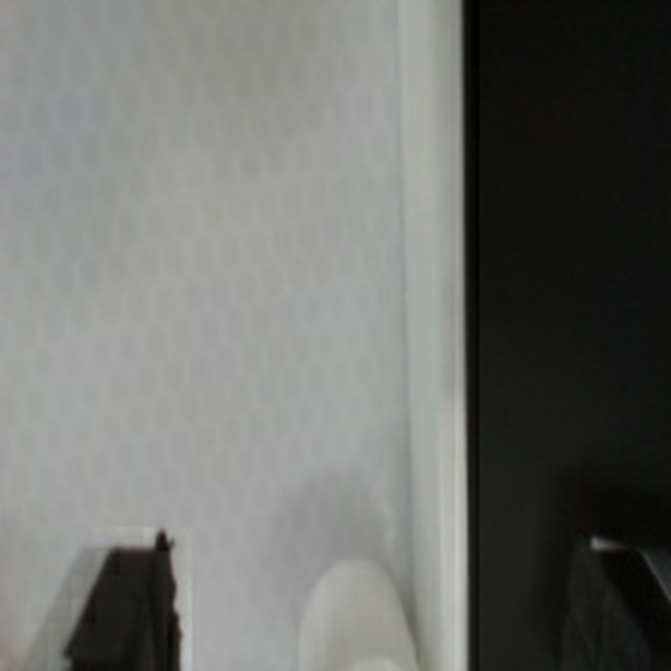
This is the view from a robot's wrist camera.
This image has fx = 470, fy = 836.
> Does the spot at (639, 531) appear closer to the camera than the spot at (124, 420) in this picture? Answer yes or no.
no
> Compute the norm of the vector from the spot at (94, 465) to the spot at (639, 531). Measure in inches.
6.6 in
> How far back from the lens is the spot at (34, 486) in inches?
4.9 in
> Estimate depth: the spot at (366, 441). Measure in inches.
5.3 in
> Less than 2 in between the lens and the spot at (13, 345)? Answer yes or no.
no
